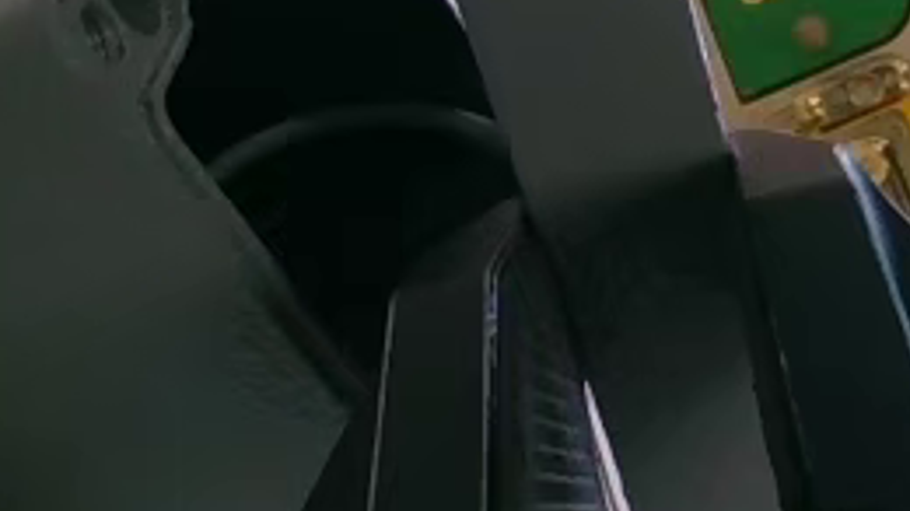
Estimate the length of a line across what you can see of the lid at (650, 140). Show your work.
Real size ≈ 1.4 cm
Edges: (524, 183), (720, 117)
Size in the image = √((720 − 524)² + (183 − 117)²) = 207 px
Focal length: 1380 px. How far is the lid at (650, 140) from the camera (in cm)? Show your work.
Distance from the camera = focal length × real size / size in the image = 1380 × 1.4 / 207 = 9.3 cm
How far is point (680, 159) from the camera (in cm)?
9.1
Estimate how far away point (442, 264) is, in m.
0.091
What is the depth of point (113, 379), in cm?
10.4
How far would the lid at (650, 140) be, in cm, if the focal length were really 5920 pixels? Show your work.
Distance from the camera = focal length × real size / size in the image = 5920 × 1.4 / 207 = 40.0 cm
